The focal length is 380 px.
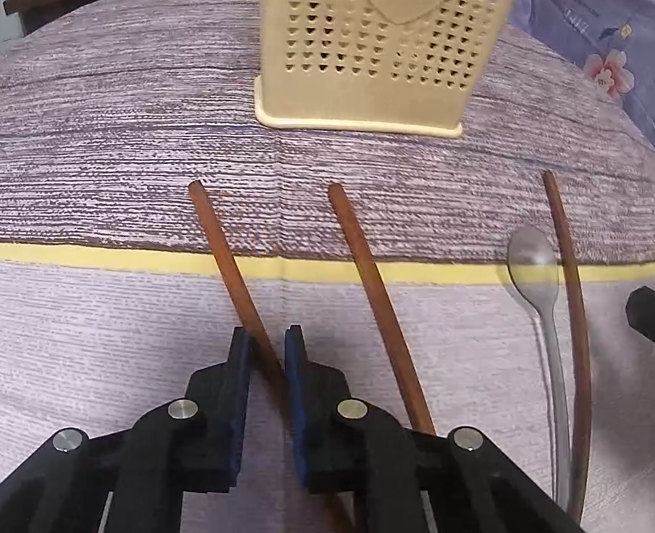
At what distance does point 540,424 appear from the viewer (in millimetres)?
128

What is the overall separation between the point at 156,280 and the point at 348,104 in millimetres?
138

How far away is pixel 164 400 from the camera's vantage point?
112mm

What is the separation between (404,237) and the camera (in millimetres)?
169

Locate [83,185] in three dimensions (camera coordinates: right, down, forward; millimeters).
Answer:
(-121, -40, 157)

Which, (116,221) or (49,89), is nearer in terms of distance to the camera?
(116,221)

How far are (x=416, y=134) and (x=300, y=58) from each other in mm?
87

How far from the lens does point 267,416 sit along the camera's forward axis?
0.382 feet

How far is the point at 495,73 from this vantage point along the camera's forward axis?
307 millimetres

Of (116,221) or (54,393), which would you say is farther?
(116,221)

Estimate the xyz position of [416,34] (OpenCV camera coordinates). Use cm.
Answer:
(5.0, -11.5, 16.2)

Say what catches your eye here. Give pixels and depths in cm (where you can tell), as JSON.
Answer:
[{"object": "metal spoon", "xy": [536, 285], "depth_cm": 15.7}, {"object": "cream perforated utensil holder", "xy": [383, 21], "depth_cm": 15.4}, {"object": "yellow band", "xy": [52, 254]}]

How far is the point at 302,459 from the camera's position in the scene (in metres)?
0.07

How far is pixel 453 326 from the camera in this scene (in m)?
0.15

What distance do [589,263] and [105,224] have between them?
0.26 m

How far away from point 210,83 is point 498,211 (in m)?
0.20

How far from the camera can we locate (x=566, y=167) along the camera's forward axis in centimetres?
23.6

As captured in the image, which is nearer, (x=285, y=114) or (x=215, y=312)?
(x=215, y=312)
